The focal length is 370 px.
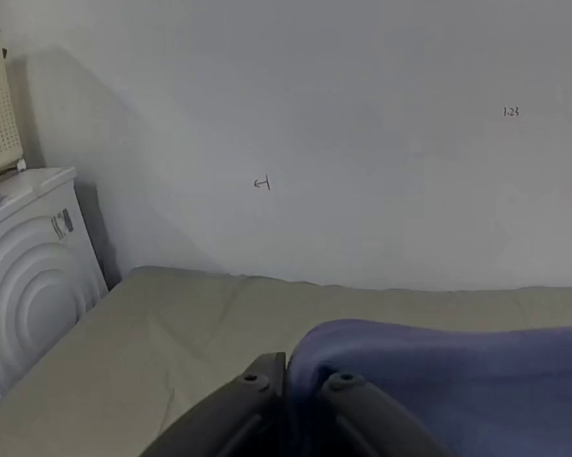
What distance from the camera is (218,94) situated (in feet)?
3.054

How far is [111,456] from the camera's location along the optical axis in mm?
552

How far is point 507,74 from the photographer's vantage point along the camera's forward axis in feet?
2.336

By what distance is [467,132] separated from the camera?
31.55 inches

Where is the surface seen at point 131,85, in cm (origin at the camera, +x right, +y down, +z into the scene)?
(-46.4, -41.6, 98.7)

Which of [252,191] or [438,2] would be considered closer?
[438,2]

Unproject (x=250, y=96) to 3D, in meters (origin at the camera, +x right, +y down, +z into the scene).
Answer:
(-0.093, -0.339, 0.910)

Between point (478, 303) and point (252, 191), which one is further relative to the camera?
point (252, 191)

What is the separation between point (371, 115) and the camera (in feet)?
2.789

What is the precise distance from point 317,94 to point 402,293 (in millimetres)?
557

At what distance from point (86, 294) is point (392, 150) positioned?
1.045m

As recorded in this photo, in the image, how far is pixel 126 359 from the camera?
0.780m

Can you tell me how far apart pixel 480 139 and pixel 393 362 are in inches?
33.20

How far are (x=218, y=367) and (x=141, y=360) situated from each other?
0.183 m

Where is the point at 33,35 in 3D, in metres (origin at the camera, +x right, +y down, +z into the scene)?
(-0.904, -0.656, 0.993)

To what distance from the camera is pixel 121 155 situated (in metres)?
1.109

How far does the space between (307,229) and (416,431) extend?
96.9 cm

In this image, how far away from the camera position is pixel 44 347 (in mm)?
923

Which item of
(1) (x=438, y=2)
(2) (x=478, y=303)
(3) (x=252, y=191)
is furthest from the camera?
(3) (x=252, y=191)

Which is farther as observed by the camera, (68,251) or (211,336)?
(68,251)

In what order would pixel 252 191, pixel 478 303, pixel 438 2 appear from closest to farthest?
pixel 438 2 → pixel 478 303 → pixel 252 191

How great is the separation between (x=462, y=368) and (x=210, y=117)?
953mm

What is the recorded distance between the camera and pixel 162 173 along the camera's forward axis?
1092 mm
